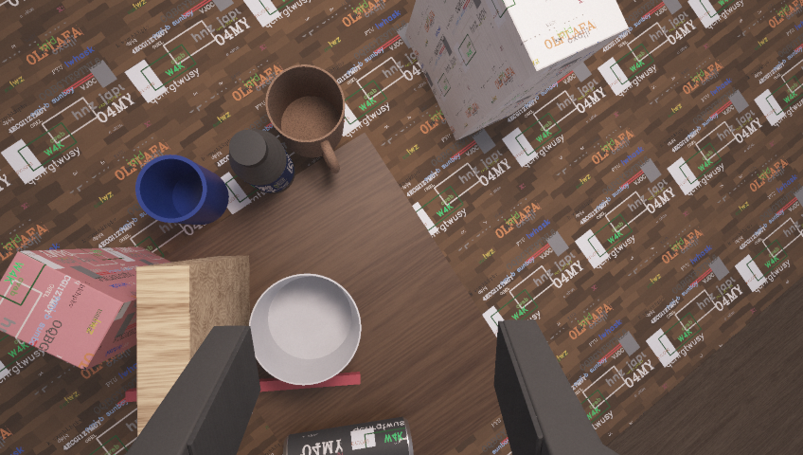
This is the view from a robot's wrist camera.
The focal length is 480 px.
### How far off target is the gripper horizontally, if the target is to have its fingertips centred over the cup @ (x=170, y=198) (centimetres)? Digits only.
18.6

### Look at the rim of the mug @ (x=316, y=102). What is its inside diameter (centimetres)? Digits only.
7.1

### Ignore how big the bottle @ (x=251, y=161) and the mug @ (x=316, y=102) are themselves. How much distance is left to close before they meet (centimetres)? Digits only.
0.6

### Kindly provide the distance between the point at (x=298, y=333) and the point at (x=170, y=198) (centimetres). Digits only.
20.2

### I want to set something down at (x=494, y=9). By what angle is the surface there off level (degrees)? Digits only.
90

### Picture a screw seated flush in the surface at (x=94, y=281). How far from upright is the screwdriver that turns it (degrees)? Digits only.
90

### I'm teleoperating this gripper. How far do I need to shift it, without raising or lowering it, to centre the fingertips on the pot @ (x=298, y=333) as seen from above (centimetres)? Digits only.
7.0

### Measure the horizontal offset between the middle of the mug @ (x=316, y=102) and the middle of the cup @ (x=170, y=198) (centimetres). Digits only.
14.7

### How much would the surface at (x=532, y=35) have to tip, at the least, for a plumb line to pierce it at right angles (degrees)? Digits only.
0

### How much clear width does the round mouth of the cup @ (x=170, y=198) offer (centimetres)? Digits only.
5.5

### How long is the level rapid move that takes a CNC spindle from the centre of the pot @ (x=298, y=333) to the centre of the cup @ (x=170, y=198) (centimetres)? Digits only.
18.2

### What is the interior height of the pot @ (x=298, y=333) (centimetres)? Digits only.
7.0

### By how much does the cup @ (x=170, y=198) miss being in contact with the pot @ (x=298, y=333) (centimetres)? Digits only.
9.6

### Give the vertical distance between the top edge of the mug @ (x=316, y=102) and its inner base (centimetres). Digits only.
9.1

